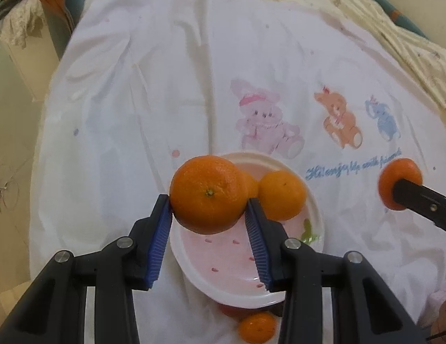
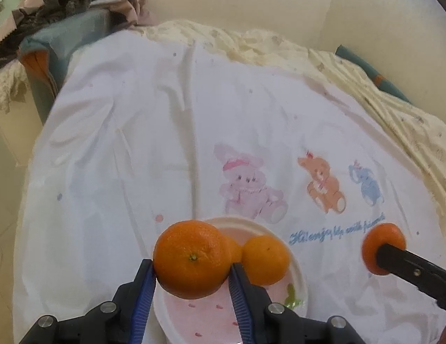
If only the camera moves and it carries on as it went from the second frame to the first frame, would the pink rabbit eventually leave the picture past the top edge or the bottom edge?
the top edge
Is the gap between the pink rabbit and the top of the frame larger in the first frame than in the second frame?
no
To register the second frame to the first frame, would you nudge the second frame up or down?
up
